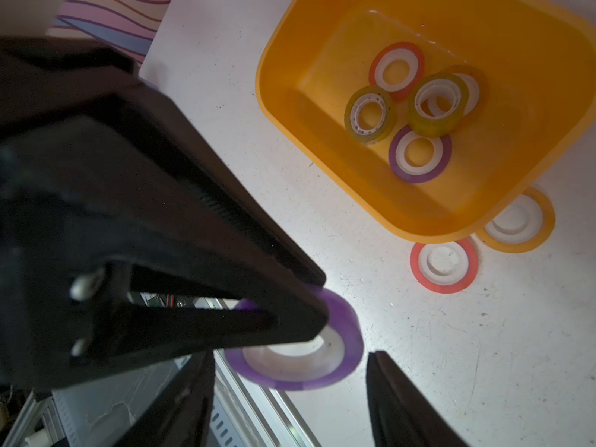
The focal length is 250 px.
| spatial distance the orange tray at pixel (530, 50) to the red roll at pixel (445, 266) (millimetres) | 167 |
| direct distance the yellow roll at pixel (518, 221)–pixel (272, 92) (millimetres) | 274 |
| depth at the red roll at pixel (445, 266) (millimetres) | 235 |
| camera-nearest of the orange tray at pixel (530, 50) and the yellow roll at pixel (518, 221) | orange tray |
| pixel (424, 166) depth (from camera) (millimetres) | 244 |
| closer to viewer pixel (319, 70) vs pixel (554, 283) | pixel (554, 283) |
| pixel (224, 98)–pixel (204, 391) distance (millimetres) | 362 |
